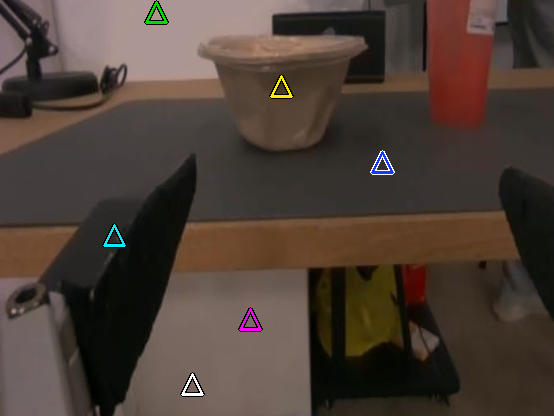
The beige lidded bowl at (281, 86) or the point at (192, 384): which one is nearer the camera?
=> beige lidded bowl at (281, 86)
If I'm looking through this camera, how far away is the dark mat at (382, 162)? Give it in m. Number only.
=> 0.318
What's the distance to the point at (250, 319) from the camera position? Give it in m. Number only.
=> 1.079
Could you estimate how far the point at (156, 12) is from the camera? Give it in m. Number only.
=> 0.865
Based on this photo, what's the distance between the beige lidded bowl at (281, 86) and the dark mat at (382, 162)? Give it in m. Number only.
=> 0.094
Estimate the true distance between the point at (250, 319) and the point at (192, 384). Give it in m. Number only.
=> 0.225
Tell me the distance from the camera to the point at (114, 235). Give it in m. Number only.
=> 0.095
